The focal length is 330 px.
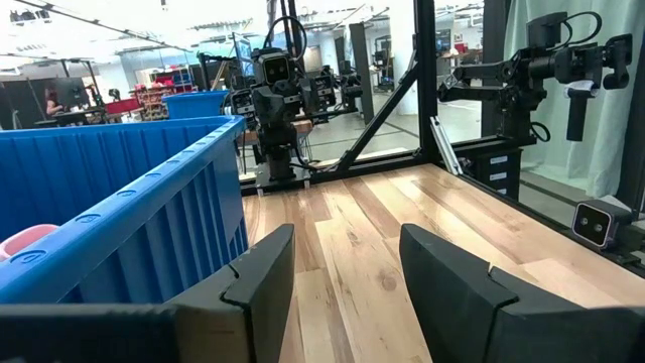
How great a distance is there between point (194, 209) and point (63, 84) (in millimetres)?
5080

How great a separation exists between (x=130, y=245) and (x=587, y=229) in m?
0.475

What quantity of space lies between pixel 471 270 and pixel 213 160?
0.916 feet

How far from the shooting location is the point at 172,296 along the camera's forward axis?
0.223 m

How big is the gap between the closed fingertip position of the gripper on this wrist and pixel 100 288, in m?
0.121

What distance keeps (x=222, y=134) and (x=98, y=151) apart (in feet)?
0.897

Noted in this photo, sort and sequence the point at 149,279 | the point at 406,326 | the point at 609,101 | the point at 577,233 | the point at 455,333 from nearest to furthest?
the point at 455,333 → the point at 149,279 → the point at 406,326 → the point at 577,233 → the point at 609,101

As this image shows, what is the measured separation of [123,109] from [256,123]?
15.146 feet

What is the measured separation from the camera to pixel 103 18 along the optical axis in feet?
13.907

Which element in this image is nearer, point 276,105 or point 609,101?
point 276,105

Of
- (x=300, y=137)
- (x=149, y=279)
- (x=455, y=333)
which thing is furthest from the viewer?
(x=300, y=137)

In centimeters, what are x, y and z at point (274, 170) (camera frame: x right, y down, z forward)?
(-11.6, -3.2, 75.4)

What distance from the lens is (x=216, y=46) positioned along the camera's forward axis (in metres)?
4.527

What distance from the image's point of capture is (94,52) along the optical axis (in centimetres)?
435.2

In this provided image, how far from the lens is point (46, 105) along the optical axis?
3.966m

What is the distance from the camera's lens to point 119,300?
0.160m

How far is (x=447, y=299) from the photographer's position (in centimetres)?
7.6

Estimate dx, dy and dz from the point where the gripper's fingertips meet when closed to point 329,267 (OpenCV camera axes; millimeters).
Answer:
(-5, 91, 324)

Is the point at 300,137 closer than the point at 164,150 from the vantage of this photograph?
No

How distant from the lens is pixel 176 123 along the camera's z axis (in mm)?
474

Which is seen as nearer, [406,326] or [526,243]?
[406,326]

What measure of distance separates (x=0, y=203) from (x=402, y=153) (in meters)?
0.765

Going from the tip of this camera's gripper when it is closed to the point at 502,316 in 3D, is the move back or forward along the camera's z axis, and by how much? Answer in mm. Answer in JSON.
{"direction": "back", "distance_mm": 52}

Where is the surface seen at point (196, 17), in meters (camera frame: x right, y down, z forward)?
(-1.737, -2.251, 4.363)

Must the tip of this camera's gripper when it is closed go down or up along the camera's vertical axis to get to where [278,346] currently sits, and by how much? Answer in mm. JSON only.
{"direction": "down", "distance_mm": 23}

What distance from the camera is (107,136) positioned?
47.2 cm

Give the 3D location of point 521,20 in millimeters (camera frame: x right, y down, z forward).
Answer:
(1450, -1209, 2380)
